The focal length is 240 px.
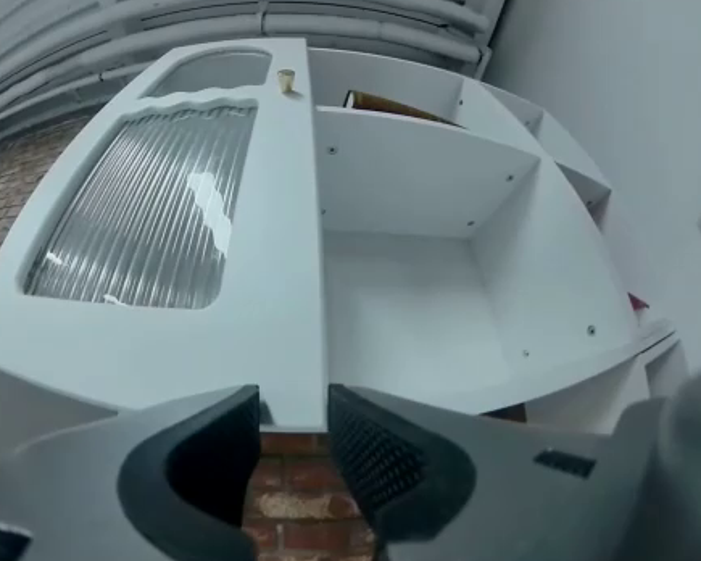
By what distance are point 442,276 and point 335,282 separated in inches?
8.60

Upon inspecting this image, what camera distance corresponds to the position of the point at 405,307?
44.4 cm

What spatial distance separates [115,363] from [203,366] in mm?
52

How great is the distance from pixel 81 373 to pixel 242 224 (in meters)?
0.128

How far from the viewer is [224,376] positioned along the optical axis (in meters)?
0.099

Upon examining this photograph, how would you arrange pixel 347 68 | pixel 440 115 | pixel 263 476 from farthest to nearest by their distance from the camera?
pixel 440 115 > pixel 347 68 > pixel 263 476

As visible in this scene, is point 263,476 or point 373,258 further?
point 373,258

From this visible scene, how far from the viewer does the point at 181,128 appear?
0.193 m

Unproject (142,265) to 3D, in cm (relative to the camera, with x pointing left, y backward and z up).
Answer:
(12.5, -11.4, 0.9)

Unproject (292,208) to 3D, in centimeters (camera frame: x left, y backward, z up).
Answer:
(3.5, -14.3, 4.5)

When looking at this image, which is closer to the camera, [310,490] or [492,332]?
[310,490]

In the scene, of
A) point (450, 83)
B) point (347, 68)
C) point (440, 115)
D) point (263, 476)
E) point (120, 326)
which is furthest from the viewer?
point (440, 115)

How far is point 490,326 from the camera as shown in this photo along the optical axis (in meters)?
0.471

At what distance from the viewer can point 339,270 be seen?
44.2 centimetres

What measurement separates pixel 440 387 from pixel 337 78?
65.8 centimetres

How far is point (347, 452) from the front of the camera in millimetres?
88

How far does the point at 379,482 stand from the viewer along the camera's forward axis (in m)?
0.070

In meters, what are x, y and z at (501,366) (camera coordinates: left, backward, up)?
(-0.293, -0.440, -0.162)

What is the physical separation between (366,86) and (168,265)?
1.962ft

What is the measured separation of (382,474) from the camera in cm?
6.8

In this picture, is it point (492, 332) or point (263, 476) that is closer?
point (263, 476)

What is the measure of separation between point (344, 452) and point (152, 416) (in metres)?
0.074

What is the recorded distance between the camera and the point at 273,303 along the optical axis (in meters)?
0.116
